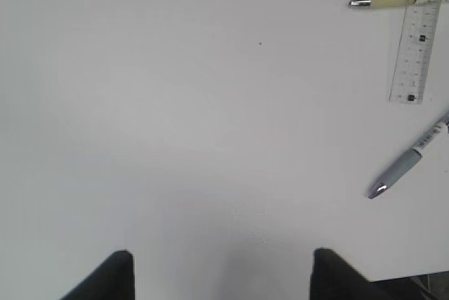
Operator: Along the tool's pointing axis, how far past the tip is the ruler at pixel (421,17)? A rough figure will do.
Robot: The ruler at pixel (421,17): 28 centimeters.
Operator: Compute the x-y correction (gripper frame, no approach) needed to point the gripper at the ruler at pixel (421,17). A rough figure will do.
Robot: You'd move 17 centimeters to the right and 7 centimeters up.
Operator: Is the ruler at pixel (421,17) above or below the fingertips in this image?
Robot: The ruler at pixel (421,17) appears above the fingertips in the image.
